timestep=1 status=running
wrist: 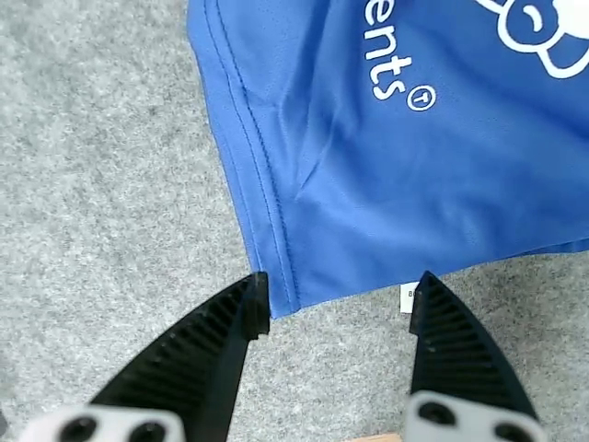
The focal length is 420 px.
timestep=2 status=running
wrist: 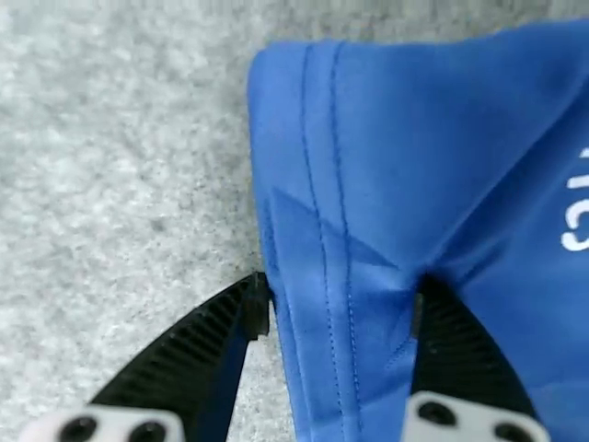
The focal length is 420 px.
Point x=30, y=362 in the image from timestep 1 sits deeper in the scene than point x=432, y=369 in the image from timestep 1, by 168 mm.
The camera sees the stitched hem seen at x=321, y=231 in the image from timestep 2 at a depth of 105 mm.
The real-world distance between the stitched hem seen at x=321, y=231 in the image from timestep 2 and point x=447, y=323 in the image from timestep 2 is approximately 37 mm.
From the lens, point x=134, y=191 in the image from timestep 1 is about 216 mm away.
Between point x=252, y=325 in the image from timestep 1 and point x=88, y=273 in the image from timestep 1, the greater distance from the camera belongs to point x=88, y=273 in the image from timestep 1.
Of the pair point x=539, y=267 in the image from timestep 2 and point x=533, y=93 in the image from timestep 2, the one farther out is point x=539, y=267 in the image from timestep 2.
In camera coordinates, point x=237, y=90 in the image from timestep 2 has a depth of 93 mm.
